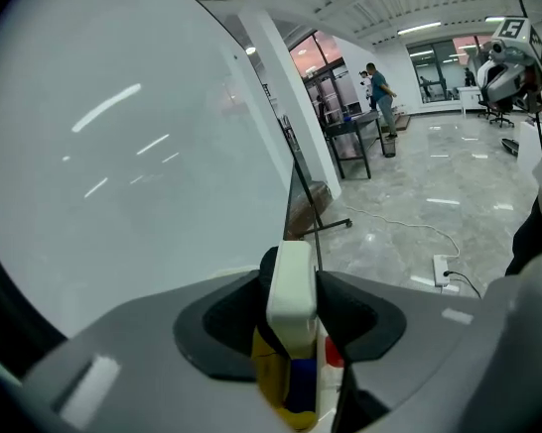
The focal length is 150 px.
How do the cream eraser located at (293, 289) and the point at (409, 99) compare, which is closer to the camera?
Answer:
cream eraser located at (293, 289)
Can you tell how far the point at (295, 180) is from the camera, in m? Leave out the unit.
Answer:
2.198
Compute the depth of the point at (241, 133) in camera coordinates. Measure in m. Leave out the unit.
Answer:
0.327
So how far away from us is the point at (272, 229) in this picture, in m? Leave out the unit.
Answer:
0.337
Give me the range from the camera to the point at (273, 173). Measure in m. Leave out the unit.
Answer:
0.471
Which is farther from the spot the photo was taken from, the point at (367, 121) or the point at (396, 104)?
Answer:
point at (396, 104)
